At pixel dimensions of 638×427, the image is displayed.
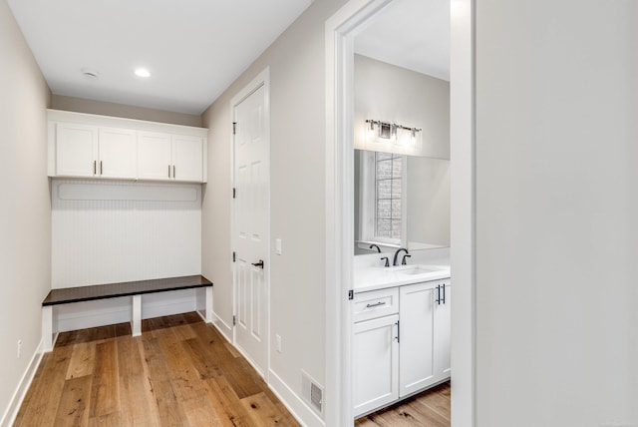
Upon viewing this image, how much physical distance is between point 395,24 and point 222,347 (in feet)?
10.2

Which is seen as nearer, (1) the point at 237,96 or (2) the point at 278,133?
(2) the point at 278,133

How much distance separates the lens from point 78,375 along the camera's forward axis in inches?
106

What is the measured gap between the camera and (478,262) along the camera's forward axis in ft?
3.61

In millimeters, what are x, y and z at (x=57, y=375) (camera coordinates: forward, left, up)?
(2699, 2113, -1308)

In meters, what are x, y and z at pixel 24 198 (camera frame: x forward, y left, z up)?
(2.44, 2.15, 0.11)

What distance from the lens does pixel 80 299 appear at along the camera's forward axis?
10.8 ft

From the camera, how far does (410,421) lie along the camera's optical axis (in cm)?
213

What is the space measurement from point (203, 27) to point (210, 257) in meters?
2.54

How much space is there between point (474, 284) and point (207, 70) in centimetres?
286

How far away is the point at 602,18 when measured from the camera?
83 centimetres

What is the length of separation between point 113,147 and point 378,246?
9.98 feet

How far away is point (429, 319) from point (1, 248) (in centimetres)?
269

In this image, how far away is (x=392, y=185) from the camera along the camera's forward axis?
2.92 m

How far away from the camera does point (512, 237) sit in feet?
3.32

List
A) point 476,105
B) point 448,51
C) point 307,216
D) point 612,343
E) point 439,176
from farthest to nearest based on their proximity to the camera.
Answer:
point 439,176 → point 448,51 → point 307,216 → point 476,105 → point 612,343

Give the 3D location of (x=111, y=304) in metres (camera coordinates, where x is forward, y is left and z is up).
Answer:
(3.92, 2.44, -1.07)

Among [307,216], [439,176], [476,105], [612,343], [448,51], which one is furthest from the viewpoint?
[439,176]

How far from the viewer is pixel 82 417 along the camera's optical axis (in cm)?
215

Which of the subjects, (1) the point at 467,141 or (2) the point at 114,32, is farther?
(2) the point at 114,32

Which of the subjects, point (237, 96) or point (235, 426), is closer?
point (235, 426)

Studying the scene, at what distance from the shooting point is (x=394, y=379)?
2.21 m

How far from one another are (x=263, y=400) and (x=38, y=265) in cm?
233
